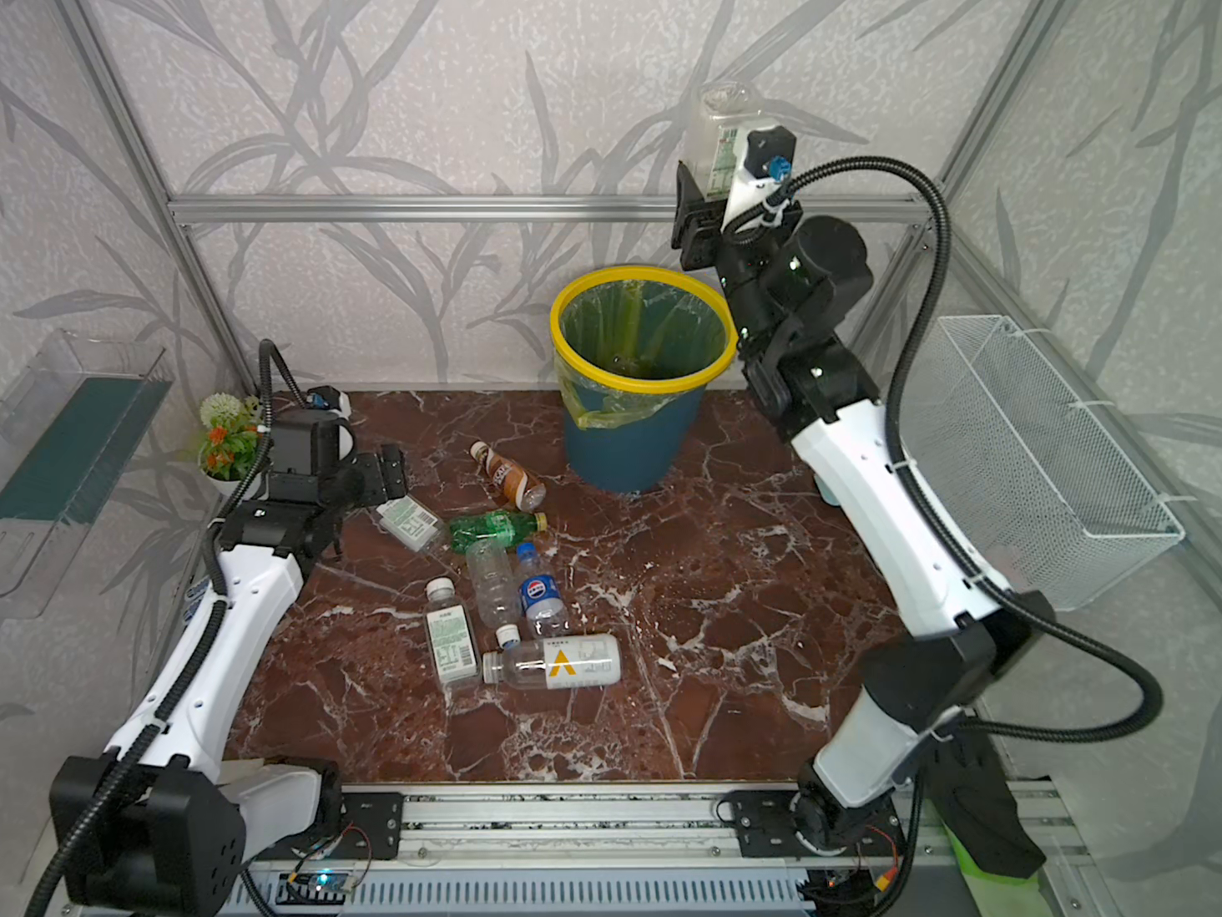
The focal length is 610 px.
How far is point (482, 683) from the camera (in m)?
0.849
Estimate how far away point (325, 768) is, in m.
0.656
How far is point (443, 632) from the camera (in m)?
0.876
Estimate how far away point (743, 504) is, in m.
1.067
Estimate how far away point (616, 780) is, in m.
0.792
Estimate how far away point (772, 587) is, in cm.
96.7
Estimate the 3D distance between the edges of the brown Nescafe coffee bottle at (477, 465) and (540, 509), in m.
0.137
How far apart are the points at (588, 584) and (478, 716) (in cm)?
25.7
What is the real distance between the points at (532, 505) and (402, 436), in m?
0.306
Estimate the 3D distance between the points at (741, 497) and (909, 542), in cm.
62.8
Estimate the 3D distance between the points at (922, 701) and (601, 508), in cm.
62.5
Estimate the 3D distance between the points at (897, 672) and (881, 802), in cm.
28.8
